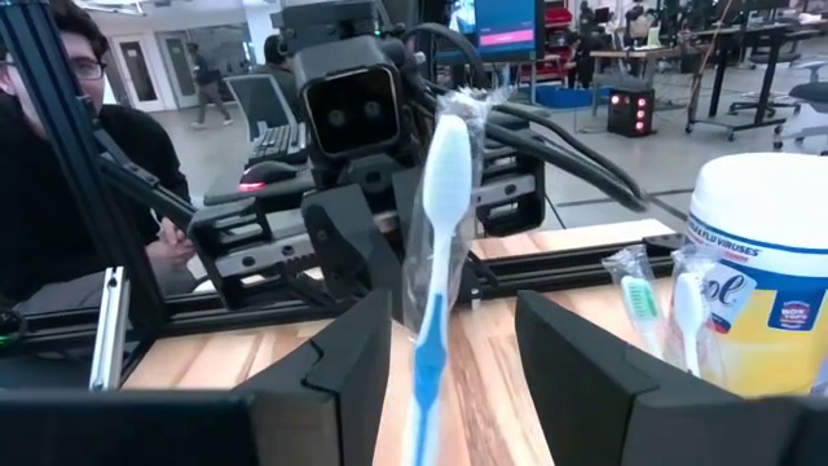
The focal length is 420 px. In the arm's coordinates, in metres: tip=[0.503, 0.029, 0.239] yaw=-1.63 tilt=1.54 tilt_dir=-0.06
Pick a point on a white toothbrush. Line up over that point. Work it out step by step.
White toothbrush: pixel (688, 298)
Where the gripper would land: below the image
Gap right in the image ≈ 0.132 m
Gap up in the image ≈ 0.103 m
Image right, in the arm's axes = (cos(yaw), sin(yaw)) = (cos(-1.63), sin(-1.63)) = (-0.059, -0.998)
Image up, in the arm's axes = (-sin(yaw), cos(yaw)) = (0.998, -0.059)
Move = gap right · image right + gap up · image up = 0.132 · (-0.059, -0.998) + 0.103 · (0.998, -0.059) = (0.095, -0.138) m
Goal = tip + move = (0.503, 0.029) + (0.095, -0.138) = (0.598, -0.109) m
Length of the move = √(0.095² + (-0.138)²) = 0.168 m
Already lined up (within 0.02 m)? 0.168 ≥ 0.02, so no
